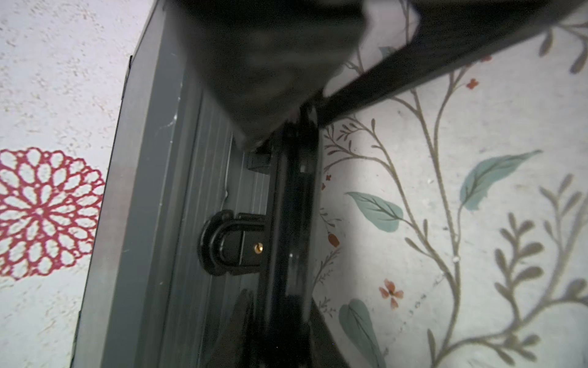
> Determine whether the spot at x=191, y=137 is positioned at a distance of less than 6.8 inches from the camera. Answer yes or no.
Yes.
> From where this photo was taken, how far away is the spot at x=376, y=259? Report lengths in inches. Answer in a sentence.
The depth is 4.1 inches.
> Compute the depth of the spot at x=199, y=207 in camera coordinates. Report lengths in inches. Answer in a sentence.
I'd say 3.3 inches.
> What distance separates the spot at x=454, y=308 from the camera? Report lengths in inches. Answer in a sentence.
That's 3.3 inches.
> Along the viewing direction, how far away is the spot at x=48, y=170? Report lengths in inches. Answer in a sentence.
I'd say 10.4 inches.
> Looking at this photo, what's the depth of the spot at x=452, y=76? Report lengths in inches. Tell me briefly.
3.7 inches or so.
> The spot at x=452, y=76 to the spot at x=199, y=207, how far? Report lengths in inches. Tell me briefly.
4.8 inches
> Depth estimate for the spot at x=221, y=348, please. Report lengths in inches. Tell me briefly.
2.3 inches, roughly.
